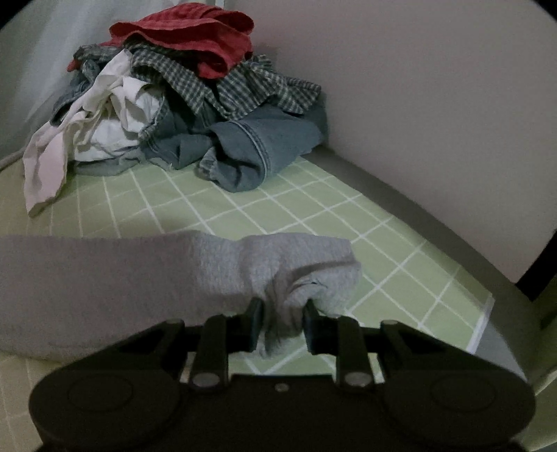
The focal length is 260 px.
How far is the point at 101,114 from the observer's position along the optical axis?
0.768 feet

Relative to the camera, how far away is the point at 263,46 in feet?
1.225

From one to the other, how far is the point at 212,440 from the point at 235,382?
0.019 meters

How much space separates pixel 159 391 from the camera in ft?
0.155

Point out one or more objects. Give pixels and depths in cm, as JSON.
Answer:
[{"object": "sheet", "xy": [313, 209], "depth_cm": 26.0}, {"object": "wall", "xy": [435, 104], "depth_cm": 22.5}]

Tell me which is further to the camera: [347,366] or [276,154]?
[276,154]

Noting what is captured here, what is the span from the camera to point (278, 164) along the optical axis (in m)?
0.283

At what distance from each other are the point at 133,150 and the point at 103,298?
0.700 feet

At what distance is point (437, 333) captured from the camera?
166 millimetres

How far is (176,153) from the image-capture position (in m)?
0.297

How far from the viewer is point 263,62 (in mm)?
309

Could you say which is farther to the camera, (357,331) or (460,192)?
(460,192)

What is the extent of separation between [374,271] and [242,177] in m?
0.159

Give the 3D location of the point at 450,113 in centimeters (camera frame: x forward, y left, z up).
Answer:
(21.6, -18.1, 14.3)

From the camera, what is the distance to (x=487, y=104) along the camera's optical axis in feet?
0.584

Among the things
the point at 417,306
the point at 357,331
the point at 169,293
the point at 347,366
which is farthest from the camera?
the point at 417,306

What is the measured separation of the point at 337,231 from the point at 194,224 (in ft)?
0.427

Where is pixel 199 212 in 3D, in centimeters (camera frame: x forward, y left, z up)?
(23.5, 8.1, 3.0)
